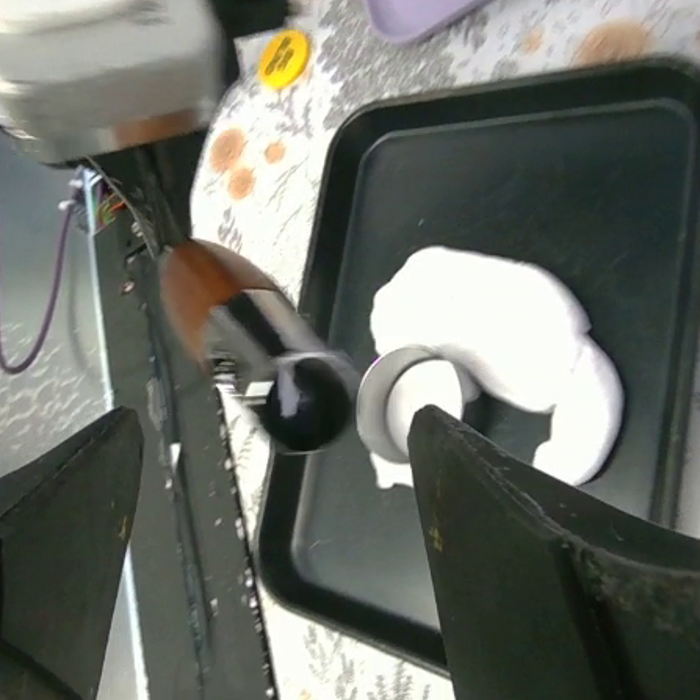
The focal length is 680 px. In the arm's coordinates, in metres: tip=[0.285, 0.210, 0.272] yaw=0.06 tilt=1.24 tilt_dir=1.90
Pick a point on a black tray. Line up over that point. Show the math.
Black tray: at (547, 169)
Going straight down, the gripper lands at: (595, 482)
Offset right in the picture: about -0.005 m
Offset up in the picture: about 0.183 m
Picture right, in the arm's axes = (cos(yaw), sin(yaw)) = (cos(0.06), sin(0.06)) = (0.998, 0.060)
Picture up, in the arm's axes = (-sin(yaw), cos(yaw)) = (-0.060, 0.998)
Move = offset right * picture right + offset up * picture up = -0.005 * (0.998, 0.060) + 0.183 * (-0.060, 0.998) = (-0.016, 0.182) m
Target = tip + move = (0.285, 0.210) + (-0.016, 0.182) = (0.269, 0.392) m
Length of the move = sqrt((-0.016)^2 + 0.182^2) = 0.183 m
Already lined up (within 0.02 m)? 0.183 >= 0.02, so no
